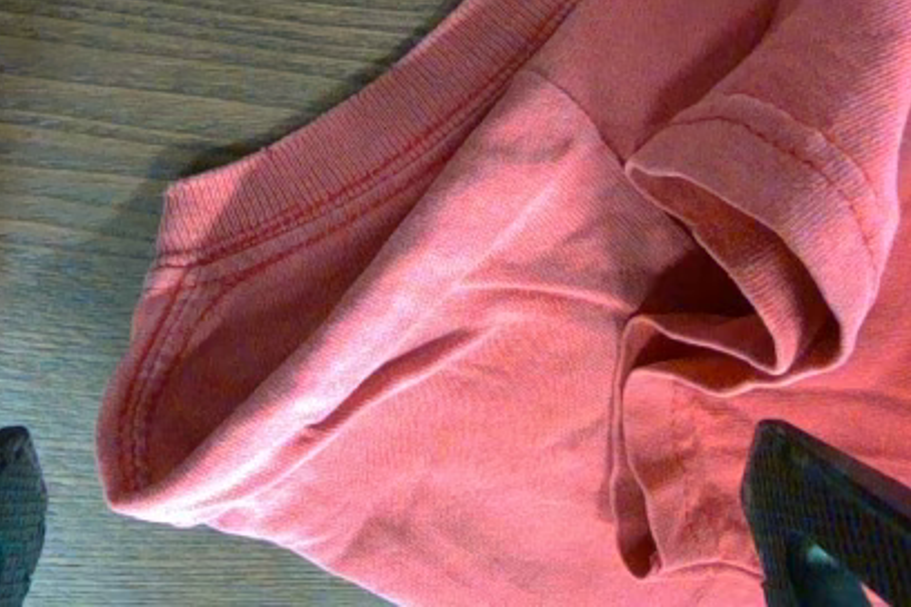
**Question:** Robot self-check: advance 3 cm in gripper direction; still short of the red fabric located at <706, 201>? Write 1 for yes and 0 for no.
**Answer:** 1

**Question:** Which way is the red fabric located at <706, 201> from the fingertips, left or right, and how far (centimetres)? Roughly is fine. Use a full sentence.
**Answer:** The TCP must translate sideways to align with the red fabric located at <706, 201>, by 6 cm to the right.

